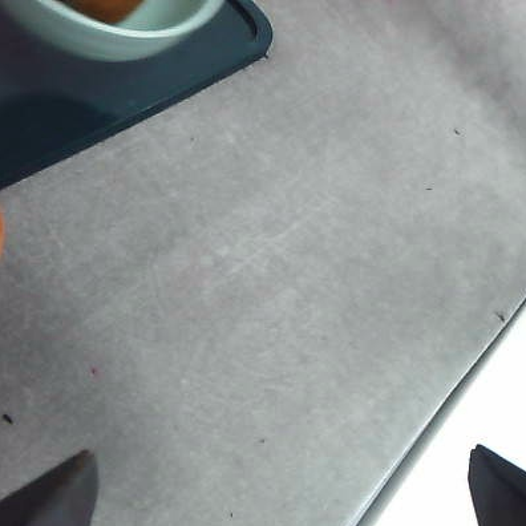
1. Which lateral direction increases the gripper's distance from the bowl seen at x=113, y=47?
right
2. To decrease the distance from the bowl seen at x=113, y=47, which vertical direction in the image should the gripper take?
up
3. Would the fingertips move past the bowl seen at x=113, y=47 with the gripper advancing 400mm?
yes
